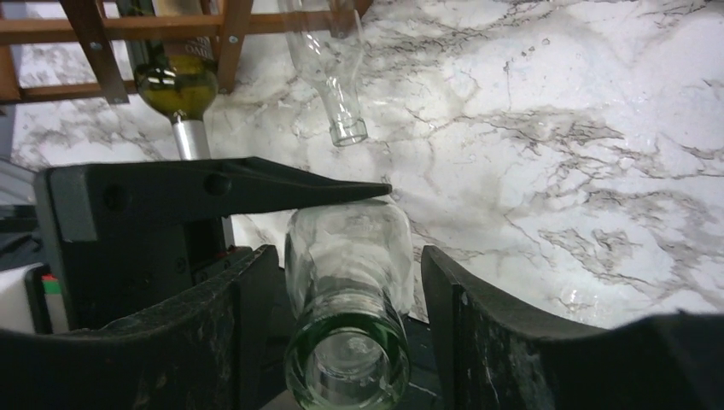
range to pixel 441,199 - 351 millimetres
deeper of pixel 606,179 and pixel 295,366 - Pixel 606,179
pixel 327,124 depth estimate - 388 millimetres
